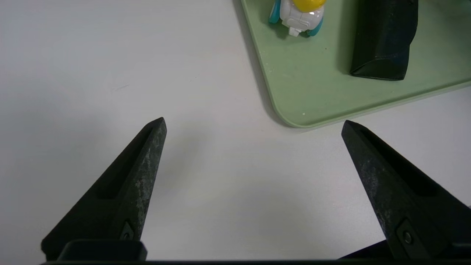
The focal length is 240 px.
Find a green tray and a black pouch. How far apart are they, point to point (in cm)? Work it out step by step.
Green tray: pixel (319, 96), depth: about 27.1 cm
Black pouch: pixel (386, 22), depth: about 25.0 cm
Gap in the image plane: about 10.0 cm
Depth gap = 27.1 - 25.0 = 2.1 cm
Distance = sqrt(gap in the image plane^2 + depth gap^2) = sqrt(10.0^2 + 2.1^2) = 10.2 cm
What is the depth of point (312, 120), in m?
0.27
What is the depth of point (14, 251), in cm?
20.9
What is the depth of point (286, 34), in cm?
27.5
